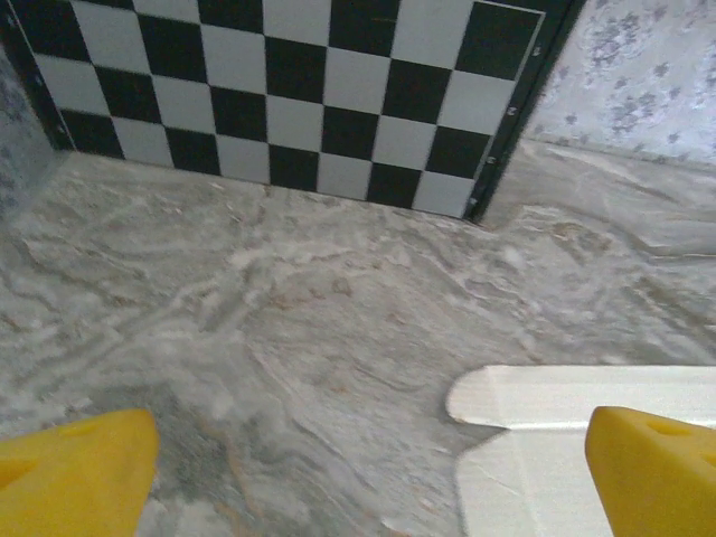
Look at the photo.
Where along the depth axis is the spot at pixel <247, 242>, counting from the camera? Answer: Roughly 12.7 in
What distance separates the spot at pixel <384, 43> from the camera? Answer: Roughly 10.5 in
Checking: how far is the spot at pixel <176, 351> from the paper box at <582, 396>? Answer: Roughly 10.0 in
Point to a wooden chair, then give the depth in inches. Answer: I don't see a wooden chair.
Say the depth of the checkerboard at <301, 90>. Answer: Roughly 11.6 in
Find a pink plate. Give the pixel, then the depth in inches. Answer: I can't tell, because I don't see any pink plate.
